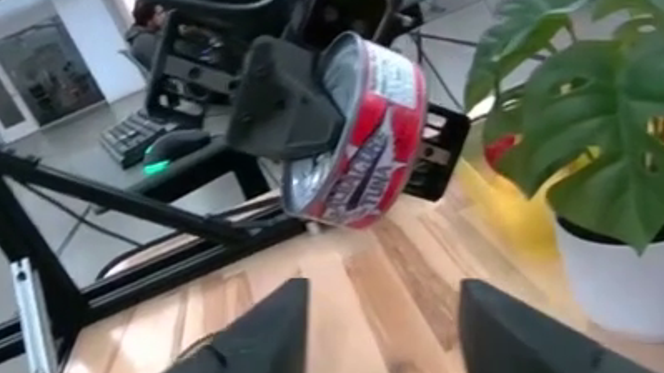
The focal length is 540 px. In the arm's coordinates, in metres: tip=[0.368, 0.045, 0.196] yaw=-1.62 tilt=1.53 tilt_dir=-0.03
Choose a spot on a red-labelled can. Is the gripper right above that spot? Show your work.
Red-labelled can: pixel (363, 134)
Going straight down, the gripper lands: below the picture
Error right in the picture: about 0.001 m
Error up in the picture: about 0.112 m
Picture right, in the arm's axes = (cos(yaw), sin(yaw)) = (cos(-1.62), sin(-1.62)) = (-0.049, -0.999)
Picture up, in the arm's axes = (-sin(yaw), cos(yaw)) = (0.999, -0.049)
Move = error right * picture right + error up * picture up = 0.001 * (-0.049, -0.999) + 0.112 * (0.999, -0.049) = (0.112, -0.006) m
Goal = tip + move = (0.368, 0.045) + (0.112, -0.006) = (0.480, 0.039) m
Distance to move = sqrt(0.112^2 + (-0.006)^2) = 0.112 m
Lined up (within 0.02 m)? 0.112 >= 0.02, so no
